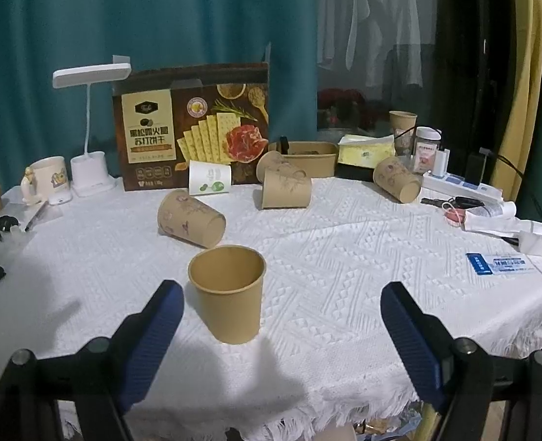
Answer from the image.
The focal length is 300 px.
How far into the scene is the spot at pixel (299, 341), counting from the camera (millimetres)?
283mm.

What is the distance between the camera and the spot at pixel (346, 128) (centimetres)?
115.7cm.

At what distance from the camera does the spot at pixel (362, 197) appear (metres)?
0.575m.

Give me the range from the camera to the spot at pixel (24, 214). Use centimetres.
48.7cm.

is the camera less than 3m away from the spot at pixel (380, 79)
Yep.

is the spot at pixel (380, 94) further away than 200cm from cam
Nope.

